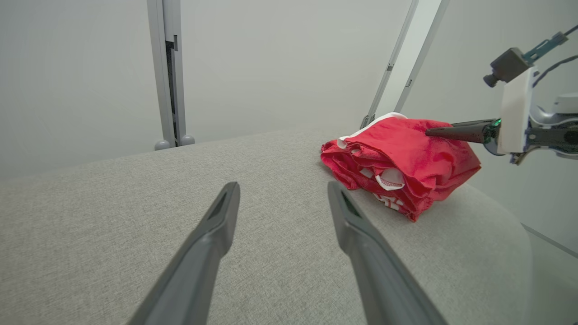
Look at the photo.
What is the depth value of the jersey @ (406, 157)? In m, please.
0.288 metres
In this picture, how far from the camera is point (266, 236)? In m, please.
0.228 metres
Identify the one closer to the camera: point (203, 34) or point (486, 273).
point (486, 273)
Point (465, 310) or point (349, 103): which one is farther away from the camera?
point (349, 103)
What is the distance between the camera and point (353, 302)? In m, please.
0.191 metres
What's the distance to point (88, 279) from the camera position? In m, please.
0.164 metres
Measure how far point (465, 310) and the jersey @ (406, 157) are from each other. In m, please.
0.177 metres
For the log: distance between point (353, 302) and point (88, 279)? In m, please.
0.215 metres
